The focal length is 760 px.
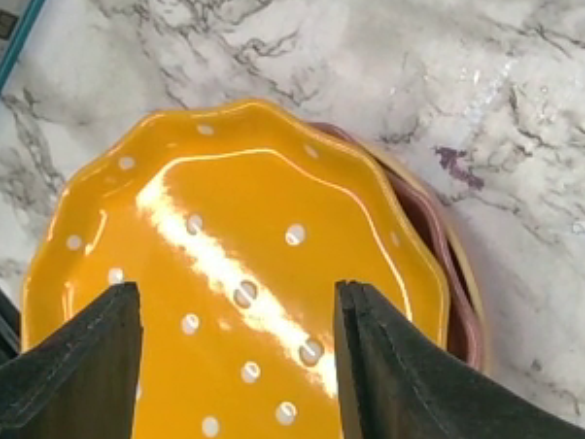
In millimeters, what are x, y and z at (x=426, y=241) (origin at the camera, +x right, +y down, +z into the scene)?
(49, 8, 282)

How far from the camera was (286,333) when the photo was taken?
0.981ft

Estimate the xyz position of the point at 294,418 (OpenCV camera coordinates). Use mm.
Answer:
(1, 77, 295)

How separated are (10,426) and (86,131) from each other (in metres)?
0.361

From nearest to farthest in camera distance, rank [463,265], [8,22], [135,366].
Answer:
[135,366] < [463,265] < [8,22]

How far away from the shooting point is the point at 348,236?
0.289 m

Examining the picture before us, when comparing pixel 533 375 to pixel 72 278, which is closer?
pixel 533 375

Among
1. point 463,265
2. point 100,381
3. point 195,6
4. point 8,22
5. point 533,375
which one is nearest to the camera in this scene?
point 100,381

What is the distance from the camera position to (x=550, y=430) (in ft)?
0.254

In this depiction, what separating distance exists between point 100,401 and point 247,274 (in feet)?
0.640

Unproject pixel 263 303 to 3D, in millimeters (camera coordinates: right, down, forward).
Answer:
(-12, 34, 305)

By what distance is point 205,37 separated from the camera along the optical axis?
0.390 metres

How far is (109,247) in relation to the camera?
0.338 meters

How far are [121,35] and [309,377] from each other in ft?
0.748

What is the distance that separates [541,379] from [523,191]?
0.075m

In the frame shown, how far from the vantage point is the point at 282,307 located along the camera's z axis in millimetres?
300

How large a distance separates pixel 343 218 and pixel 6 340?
255 millimetres

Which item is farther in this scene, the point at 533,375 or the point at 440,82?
the point at 440,82

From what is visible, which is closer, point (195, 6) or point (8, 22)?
point (195, 6)

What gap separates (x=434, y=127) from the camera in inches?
12.94

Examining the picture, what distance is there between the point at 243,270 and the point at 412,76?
114 mm

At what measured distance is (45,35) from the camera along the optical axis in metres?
0.446

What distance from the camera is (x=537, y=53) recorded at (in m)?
0.311
